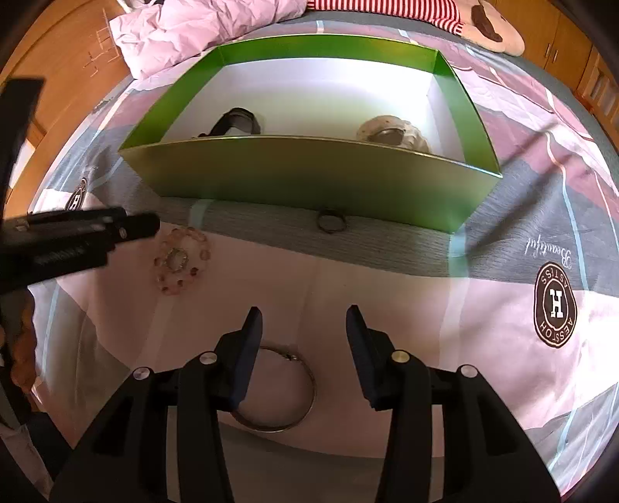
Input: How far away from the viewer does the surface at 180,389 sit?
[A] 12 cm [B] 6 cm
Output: [B] 6 cm
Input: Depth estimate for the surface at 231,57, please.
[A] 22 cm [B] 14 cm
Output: [A] 22 cm
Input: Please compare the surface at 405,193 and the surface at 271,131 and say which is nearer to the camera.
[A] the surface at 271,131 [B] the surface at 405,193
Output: [B] the surface at 405,193
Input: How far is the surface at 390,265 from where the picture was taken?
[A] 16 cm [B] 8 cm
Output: [A] 16 cm
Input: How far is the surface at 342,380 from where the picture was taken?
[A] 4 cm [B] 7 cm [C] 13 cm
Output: [C] 13 cm
